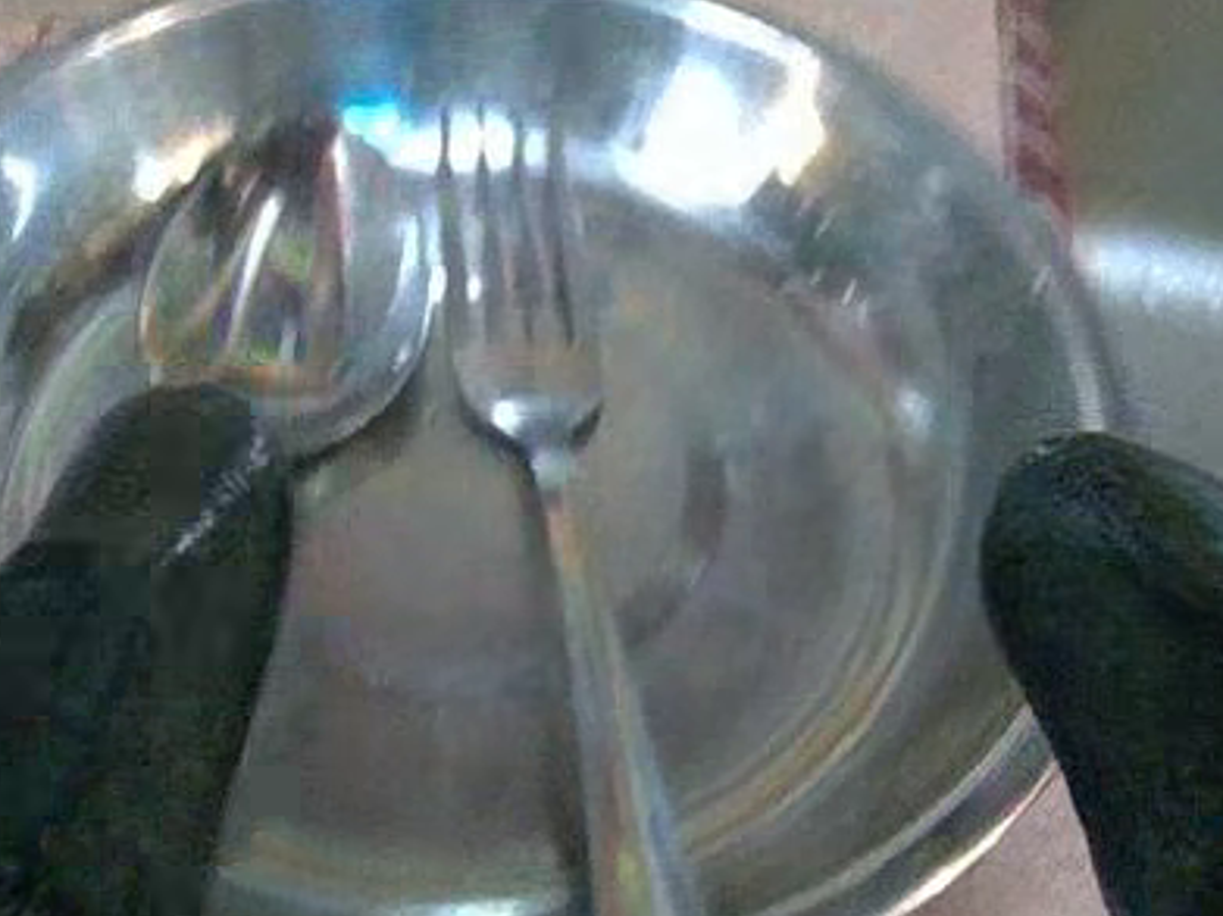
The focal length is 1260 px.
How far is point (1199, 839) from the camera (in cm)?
7.3
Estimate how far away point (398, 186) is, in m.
0.19
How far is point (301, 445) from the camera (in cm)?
16.9
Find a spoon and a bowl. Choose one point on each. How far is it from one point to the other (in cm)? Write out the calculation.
Spoon: at (226, 289), depth ≈ 17.8 cm
Bowl: at (846, 320), depth ≈ 18.8 cm
Difference across the image ≈ 9.0 cm
Depth difference = 18.8 − 17.8 = 1.0 cm
Straight-line distance = √(difference across the image² + depth difference²) = √(9.0² + 1.0²) = 9.1 cm
